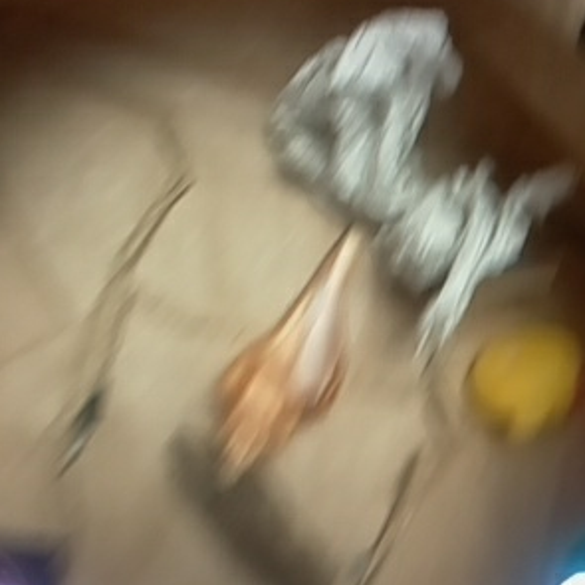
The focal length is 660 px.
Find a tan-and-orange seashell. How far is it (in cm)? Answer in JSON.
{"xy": [282, 381], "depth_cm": 18.6}
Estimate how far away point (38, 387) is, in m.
0.20
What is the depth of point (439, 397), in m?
0.21
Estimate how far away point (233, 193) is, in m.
0.21
